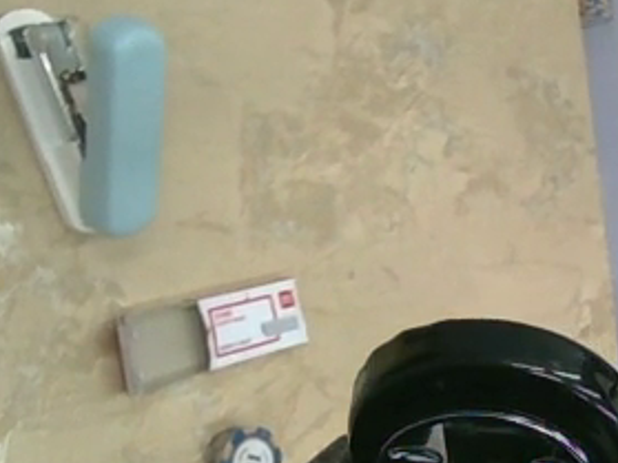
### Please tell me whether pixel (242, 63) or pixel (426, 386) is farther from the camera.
Comparing pixel (242, 63) with pixel (426, 386), the object at greater depth is pixel (242, 63).

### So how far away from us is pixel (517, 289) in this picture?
The distance from the camera to pixel (517, 289) is 0.739 m.

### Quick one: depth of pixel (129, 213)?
Looking through the camera, pixel (129, 213) is about 0.477 m away.

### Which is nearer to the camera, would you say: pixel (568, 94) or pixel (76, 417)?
Checking pixel (568, 94) against pixel (76, 417), the one with less depth is pixel (76, 417).

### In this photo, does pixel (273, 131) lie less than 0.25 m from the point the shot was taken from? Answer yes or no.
no

